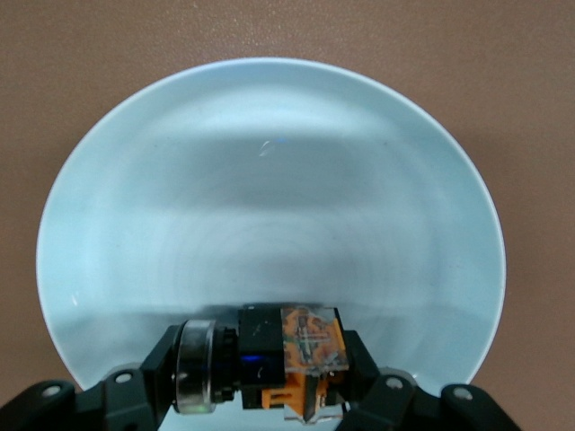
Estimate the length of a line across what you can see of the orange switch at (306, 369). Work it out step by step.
Real size ≈ 4.2 cm
Opposite edges: (296, 413), (322, 308)
Apparent size = √((322 - 296)² + (413 - 308)²) = 108 px
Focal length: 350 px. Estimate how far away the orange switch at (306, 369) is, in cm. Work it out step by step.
Distance = focal length × real size / apparent size = 350 × 4.2 / 108 = 13.6 cm
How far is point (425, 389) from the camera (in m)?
0.163
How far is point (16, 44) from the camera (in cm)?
13.0
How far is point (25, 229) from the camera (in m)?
0.151
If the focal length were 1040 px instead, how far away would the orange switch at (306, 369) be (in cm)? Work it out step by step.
Distance = focal length × real size / apparent size = 1040 × 4.2 / 108 = 40.4 cm
